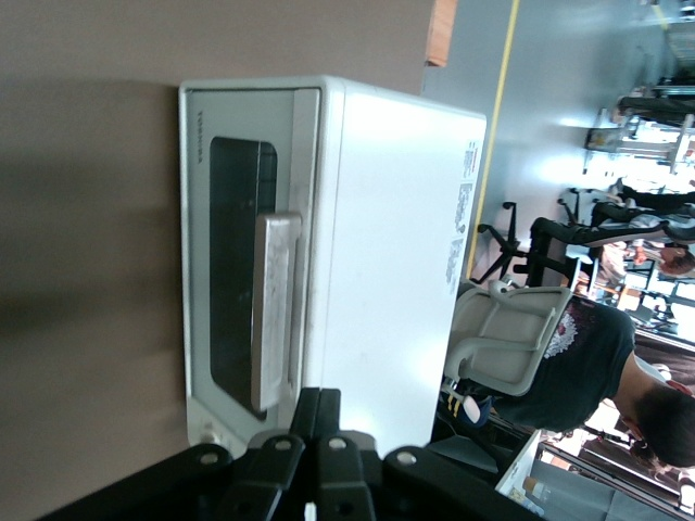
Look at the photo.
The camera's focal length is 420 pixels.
Operator: Tell me if the silver bar handle seen at (274, 309) is nearer to the camera than 40 centimeters. Write 1 for yes and 0 for no.
Robot: 1
Operator: Tell me if the spot at (180, 91) is nearer to the camera than 60 centimeters. Write 1 for yes and 0 for no.
Robot: 1
Operator: Tell me if the toaster oven seen at (380, 250) is nearer to the camera than 20 centimeters. Write 1 for yes and 0 for no.
Robot: 0
